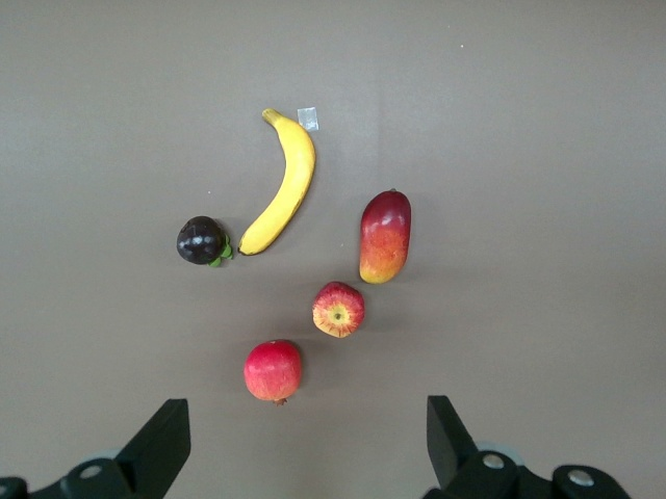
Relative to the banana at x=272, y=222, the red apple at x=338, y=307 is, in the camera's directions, 8.5 centimetres right, 10.6 centimetres down and 0.8 centimetres back.
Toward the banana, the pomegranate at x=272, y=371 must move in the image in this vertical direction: up.
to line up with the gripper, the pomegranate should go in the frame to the right.
